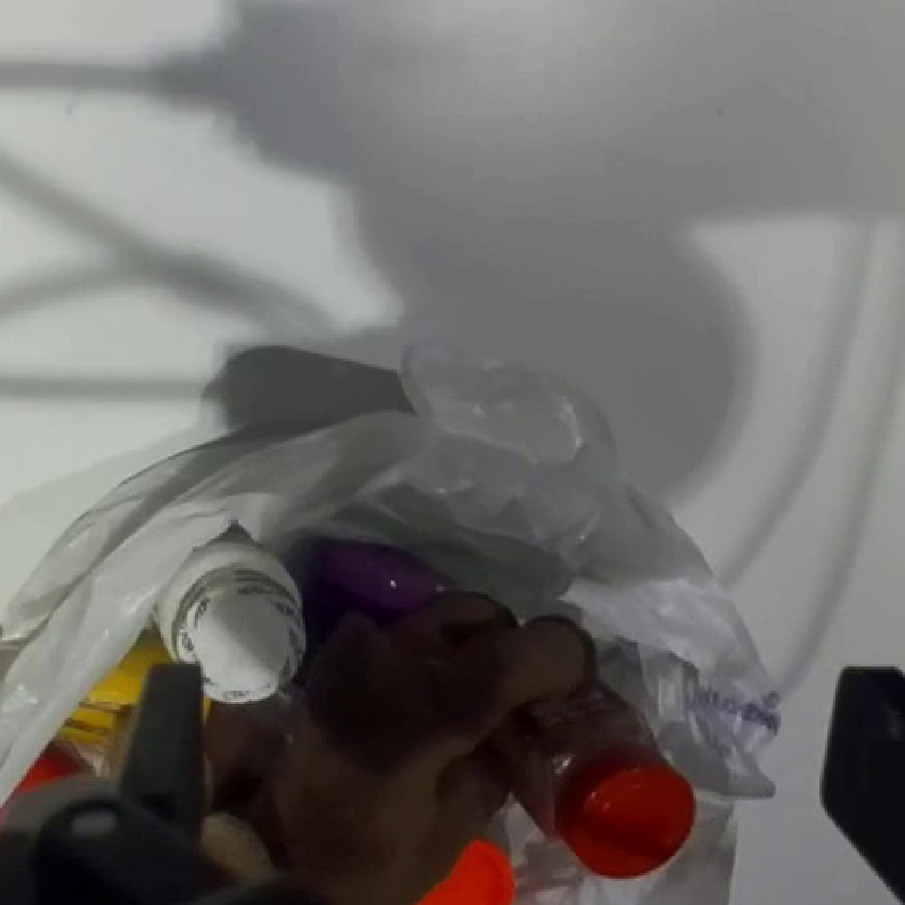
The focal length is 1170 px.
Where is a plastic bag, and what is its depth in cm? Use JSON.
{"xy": [476, 478], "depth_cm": 34.7}
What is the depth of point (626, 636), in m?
0.426
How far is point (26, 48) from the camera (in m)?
0.360
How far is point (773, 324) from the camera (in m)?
0.452
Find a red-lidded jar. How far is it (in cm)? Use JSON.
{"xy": [604, 794], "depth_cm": 36.7}
